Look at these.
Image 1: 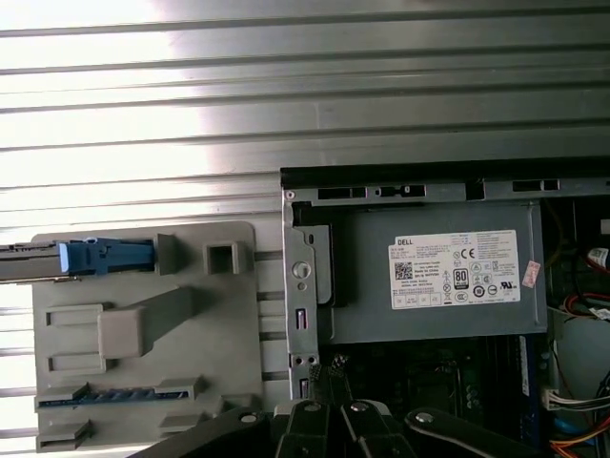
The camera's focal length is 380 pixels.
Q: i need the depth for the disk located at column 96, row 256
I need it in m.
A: 0.238 m
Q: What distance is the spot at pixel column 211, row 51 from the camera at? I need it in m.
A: 0.381 m
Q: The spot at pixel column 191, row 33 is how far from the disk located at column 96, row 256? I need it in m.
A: 0.260 m
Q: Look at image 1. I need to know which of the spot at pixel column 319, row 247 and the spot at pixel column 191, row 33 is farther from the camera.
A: the spot at pixel column 191, row 33
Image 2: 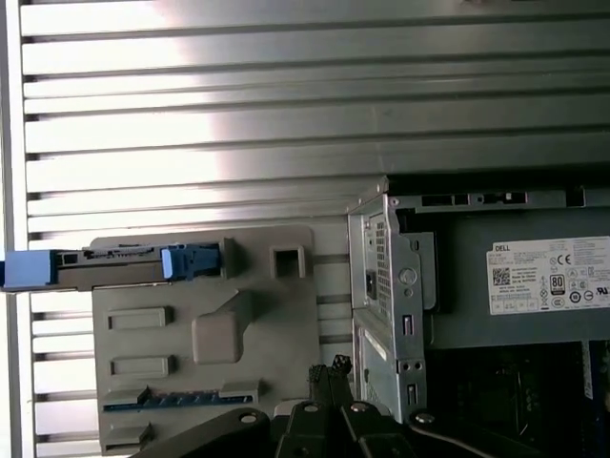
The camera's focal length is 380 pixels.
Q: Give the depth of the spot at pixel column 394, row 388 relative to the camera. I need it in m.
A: 0.210 m
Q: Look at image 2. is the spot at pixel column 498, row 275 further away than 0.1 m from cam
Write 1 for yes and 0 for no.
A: 1
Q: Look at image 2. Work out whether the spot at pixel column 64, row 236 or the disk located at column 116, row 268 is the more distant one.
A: the spot at pixel column 64, row 236
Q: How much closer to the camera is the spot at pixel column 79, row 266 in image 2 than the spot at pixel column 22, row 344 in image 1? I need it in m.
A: 0.149 m
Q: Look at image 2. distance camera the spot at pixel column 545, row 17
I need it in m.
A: 0.389 m
